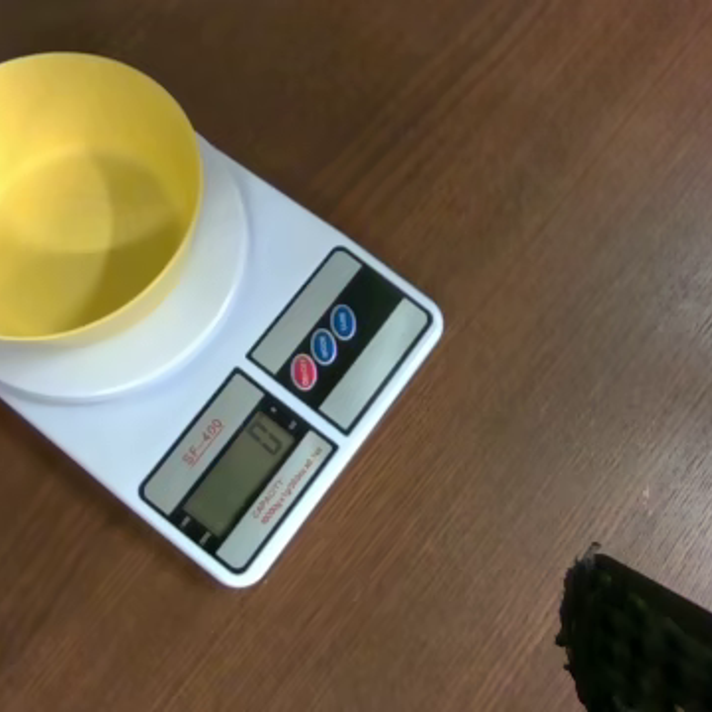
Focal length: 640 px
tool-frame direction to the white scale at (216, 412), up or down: down
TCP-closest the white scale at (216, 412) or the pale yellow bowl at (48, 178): the white scale
